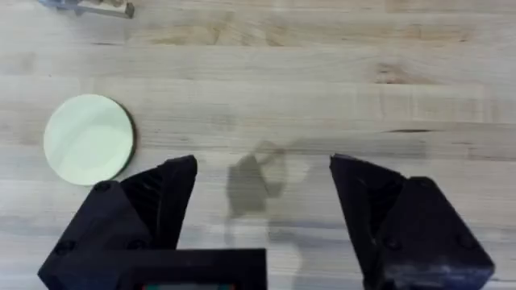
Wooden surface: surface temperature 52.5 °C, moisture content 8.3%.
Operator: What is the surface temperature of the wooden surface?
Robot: The wooden surface is at 52.5 °C.
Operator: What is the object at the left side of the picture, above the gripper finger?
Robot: A pale, flat round disc
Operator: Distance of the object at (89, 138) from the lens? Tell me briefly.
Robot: Close to 14.9 inches.
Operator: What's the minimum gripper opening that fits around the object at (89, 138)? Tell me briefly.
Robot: Somewhere near 4.8 inches.
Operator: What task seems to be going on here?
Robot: It isn't clear, but the open gripper may be about to pick something up from the wooden surface.
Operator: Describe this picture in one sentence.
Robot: Two black gripper fingers reach over a light wooden surface with a pale round disc on the left, a shadow in the middle and part of a metallic object at the top left.
